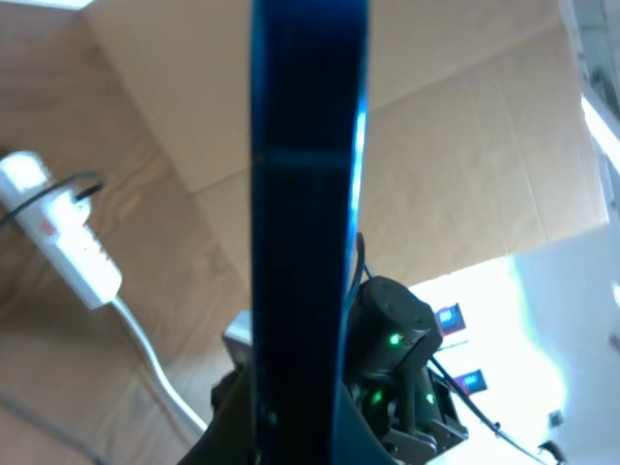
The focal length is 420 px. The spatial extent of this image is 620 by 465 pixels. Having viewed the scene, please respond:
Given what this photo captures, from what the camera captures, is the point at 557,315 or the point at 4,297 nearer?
the point at 4,297

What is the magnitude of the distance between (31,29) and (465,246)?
903 millimetres

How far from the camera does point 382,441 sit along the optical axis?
0.323 m

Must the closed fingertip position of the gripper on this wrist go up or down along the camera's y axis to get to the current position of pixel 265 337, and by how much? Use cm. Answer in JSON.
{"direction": "up", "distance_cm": 2.0}

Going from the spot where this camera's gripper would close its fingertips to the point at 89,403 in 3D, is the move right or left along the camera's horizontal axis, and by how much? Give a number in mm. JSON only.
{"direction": "left", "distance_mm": 251}

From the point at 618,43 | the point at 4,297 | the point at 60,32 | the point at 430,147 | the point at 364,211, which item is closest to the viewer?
the point at 4,297

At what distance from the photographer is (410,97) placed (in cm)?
81.1

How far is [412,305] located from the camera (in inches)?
13.55

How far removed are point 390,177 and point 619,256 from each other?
3566 mm

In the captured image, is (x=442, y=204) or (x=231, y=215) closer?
(x=442, y=204)

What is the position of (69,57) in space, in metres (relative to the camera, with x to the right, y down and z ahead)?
(-0.417, -0.303, 0.702)

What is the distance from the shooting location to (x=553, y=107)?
0.798 metres

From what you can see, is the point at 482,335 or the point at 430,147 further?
the point at 482,335

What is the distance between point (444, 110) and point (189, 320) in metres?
0.619

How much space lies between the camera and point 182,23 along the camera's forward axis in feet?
2.622

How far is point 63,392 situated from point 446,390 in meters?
0.399

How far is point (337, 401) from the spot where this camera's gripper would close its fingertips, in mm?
34

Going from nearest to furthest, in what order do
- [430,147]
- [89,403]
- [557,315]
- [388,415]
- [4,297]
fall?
[388,415]
[4,297]
[89,403]
[430,147]
[557,315]

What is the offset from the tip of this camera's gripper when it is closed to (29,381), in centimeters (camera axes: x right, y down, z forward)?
(-28.3, 11.9, 31.8)

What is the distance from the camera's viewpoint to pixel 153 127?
34.63 inches

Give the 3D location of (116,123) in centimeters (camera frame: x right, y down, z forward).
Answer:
(-36.1, -20.4, 76.7)

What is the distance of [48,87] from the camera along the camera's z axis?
24.46 inches

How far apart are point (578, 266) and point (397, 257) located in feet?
10.945

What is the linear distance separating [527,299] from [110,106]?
12.531 feet

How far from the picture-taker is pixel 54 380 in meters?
0.440

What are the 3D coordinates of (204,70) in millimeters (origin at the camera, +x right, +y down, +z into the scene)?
(-212, -325, 832)

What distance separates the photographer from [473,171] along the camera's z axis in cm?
86.2
